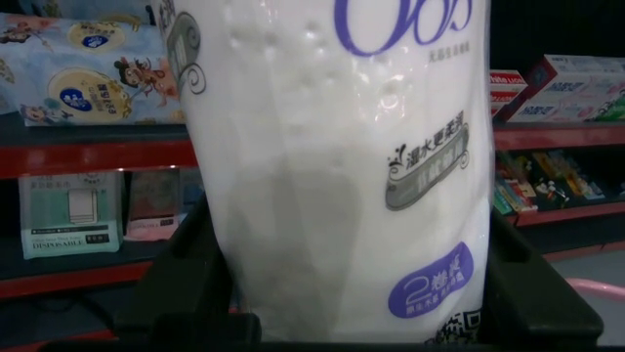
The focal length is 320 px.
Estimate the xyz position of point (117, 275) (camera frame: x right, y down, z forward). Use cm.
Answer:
(-44.0, 22.4, 72.8)

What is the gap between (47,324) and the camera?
92.2 centimetres

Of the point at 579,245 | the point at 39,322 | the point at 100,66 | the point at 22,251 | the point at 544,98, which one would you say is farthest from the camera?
the point at 579,245

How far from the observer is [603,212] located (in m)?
1.075

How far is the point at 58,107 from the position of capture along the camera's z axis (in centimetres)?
36.6

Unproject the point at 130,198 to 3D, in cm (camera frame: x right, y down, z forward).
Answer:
(-42.8, 5.2, 75.7)

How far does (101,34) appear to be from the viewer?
0.353 m

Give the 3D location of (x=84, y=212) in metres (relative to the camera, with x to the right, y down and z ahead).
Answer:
(-0.490, 0.077, 0.690)

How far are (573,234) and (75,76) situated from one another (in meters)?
1.714

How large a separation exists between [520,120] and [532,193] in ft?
1.881

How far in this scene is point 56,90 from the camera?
34.9 centimetres

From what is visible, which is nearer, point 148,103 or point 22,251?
point 148,103

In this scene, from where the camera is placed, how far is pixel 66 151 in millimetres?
389

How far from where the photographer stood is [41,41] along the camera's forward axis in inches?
12.95

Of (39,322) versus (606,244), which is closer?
(39,322)

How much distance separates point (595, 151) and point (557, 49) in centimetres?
51.9

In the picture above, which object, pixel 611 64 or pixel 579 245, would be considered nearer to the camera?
pixel 611 64

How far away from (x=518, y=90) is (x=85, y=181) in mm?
843

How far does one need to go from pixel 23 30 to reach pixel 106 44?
78mm

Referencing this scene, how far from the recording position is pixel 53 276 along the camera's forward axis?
2.245ft

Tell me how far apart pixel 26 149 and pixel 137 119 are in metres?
0.127

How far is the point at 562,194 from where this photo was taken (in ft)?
3.350

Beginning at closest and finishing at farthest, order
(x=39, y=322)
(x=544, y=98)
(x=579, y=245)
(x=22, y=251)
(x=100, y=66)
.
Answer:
(x=100, y=66)
(x=544, y=98)
(x=22, y=251)
(x=39, y=322)
(x=579, y=245)
